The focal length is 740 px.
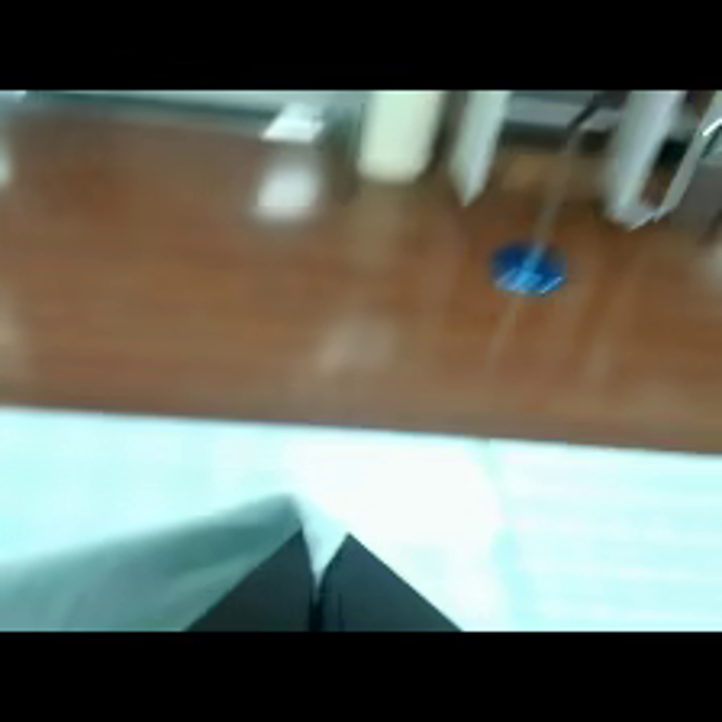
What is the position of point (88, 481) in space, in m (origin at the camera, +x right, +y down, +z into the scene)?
(-0.219, 0.078, 0.721)

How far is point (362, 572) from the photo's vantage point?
0.528 feet

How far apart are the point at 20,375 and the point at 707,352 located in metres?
0.861

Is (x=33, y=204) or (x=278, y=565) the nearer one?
(x=278, y=565)

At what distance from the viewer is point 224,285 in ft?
3.088

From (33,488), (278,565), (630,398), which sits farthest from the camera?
(630,398)

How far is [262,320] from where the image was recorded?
90.8cm

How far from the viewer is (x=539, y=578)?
2.338 ft

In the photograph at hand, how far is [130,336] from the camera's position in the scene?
2.810 ft

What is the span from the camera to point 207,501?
2.379 feet

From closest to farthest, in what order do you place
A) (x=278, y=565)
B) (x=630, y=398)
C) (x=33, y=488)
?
(x=278, y=565) < (x=33, y=488) < (x=630, y=398)

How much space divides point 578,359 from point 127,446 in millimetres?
570

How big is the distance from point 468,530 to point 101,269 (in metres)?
0.549

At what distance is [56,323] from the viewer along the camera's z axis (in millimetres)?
855

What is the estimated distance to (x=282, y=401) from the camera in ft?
2.704

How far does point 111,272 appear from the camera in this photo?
36.57 inches

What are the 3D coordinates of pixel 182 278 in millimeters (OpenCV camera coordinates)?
(-167, -156, 940)

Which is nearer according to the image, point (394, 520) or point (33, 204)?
point (394, 520)

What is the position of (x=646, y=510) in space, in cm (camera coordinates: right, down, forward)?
(35.3, 11.6, 78.6)

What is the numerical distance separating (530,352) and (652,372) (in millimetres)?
160

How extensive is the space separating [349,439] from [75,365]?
0.313 meters

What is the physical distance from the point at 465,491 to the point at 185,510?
0.290 metres

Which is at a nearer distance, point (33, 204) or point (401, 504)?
point (401, 504)
